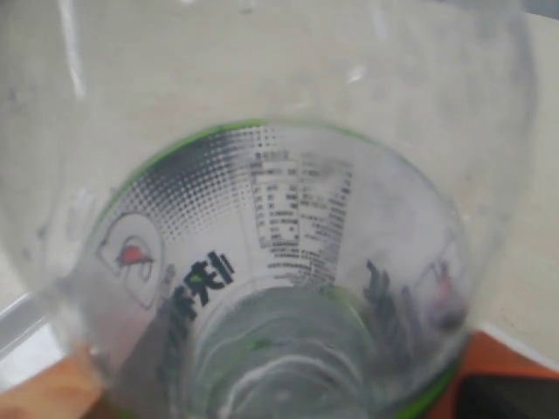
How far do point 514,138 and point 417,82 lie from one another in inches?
3.79

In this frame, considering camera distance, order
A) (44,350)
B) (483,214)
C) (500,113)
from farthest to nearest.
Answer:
(500,113) → (483,214) → (44,350)

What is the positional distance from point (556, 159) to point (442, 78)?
121 mm

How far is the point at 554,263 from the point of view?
248mm

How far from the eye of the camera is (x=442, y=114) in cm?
35.5

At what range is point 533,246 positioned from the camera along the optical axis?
0.842 feet

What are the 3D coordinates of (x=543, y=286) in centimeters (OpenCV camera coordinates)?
(14.5, 5.2, 23.7)

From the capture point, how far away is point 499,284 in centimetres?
24.0

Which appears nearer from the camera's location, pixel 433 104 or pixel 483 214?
pixel 483 214

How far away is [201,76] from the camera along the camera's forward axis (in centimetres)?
39.6

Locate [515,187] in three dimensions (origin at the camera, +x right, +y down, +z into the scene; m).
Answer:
(0.159, -0.003, 0.292)

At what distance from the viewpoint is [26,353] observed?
0.699 ft

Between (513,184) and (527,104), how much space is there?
0.337 ft

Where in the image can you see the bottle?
[271,227]

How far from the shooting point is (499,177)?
0.301 meters

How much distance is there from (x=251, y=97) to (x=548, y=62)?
0.276m

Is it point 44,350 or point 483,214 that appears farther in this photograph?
point 483,214

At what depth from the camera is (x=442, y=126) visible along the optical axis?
34.6 cm
